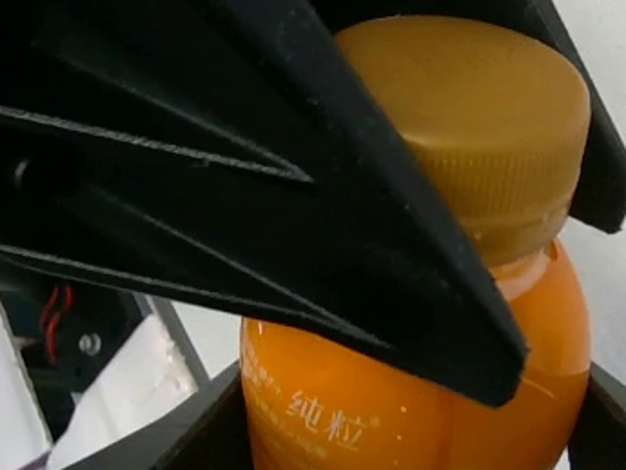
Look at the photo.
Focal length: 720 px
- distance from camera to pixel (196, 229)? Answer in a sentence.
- I'd estimate 9.4 cm.
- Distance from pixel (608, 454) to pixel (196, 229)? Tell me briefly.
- Straight line: 6.9 cm.
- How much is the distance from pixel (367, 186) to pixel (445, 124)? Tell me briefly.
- Approximately 1.5 cm.
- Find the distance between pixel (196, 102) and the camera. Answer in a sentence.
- It's roughly 8.2 cm from the lens.
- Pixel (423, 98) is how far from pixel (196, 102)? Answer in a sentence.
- I'd say 2.9 cm.
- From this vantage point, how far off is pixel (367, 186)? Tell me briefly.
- Roughly 8.0 cm.
